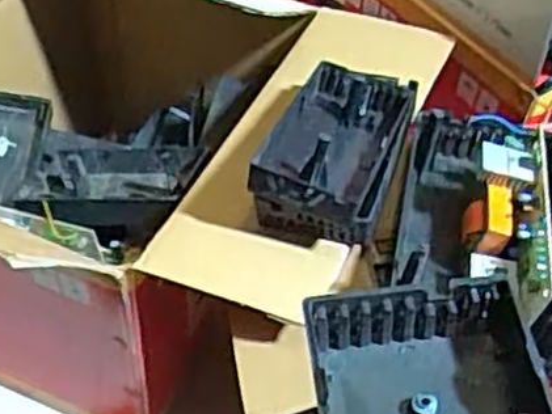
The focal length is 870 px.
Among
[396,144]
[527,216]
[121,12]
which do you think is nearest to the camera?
[527,216]

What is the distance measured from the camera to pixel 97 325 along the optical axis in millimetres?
723

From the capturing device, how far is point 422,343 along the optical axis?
35.0 centimetres

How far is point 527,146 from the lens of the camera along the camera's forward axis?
651mm

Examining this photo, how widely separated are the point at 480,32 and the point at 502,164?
0.780ft

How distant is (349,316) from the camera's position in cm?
33.9

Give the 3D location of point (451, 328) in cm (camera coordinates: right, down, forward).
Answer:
(7.1, 4.9, 35.1)

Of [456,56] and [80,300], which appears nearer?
[80,300]

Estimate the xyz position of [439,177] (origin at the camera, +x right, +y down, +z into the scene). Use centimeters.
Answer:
(13.6, -2.4, 72.1)

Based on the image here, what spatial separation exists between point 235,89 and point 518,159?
1.177ft

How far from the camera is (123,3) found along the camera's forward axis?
2.914 ft

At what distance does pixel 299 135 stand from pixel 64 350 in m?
0.296

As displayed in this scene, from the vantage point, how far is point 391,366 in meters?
0.345

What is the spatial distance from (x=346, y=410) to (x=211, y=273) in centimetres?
31.7

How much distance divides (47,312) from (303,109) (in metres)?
0.282

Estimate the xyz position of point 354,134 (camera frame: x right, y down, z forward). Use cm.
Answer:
(6.4, -5.9, 70.8)

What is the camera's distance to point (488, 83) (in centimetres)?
84.6

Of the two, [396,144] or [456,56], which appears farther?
[456,56]

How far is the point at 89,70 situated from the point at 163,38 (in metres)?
0.108

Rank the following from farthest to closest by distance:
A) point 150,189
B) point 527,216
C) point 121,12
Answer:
1. point 121,12
2. point 150,189
3. point 527,216

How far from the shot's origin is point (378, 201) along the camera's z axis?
0.637 meters

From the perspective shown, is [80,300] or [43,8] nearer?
[80,300]

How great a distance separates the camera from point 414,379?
1.118ft
